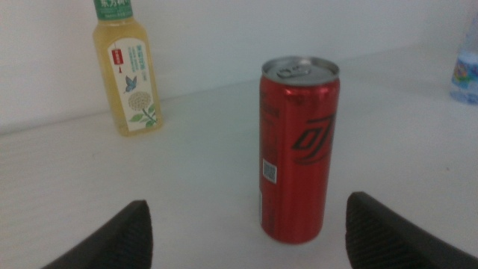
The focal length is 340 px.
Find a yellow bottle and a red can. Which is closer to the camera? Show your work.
Yellow bottle: at (128, 71), depth: about 41.0 cm
Red can: at (299, 149), depth: about 23.5 cm
Compare the depths: 23.5 < 41.0
Closer to the camera: red can
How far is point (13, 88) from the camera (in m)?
0.463
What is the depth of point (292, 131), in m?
0.227
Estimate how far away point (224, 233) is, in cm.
31.0
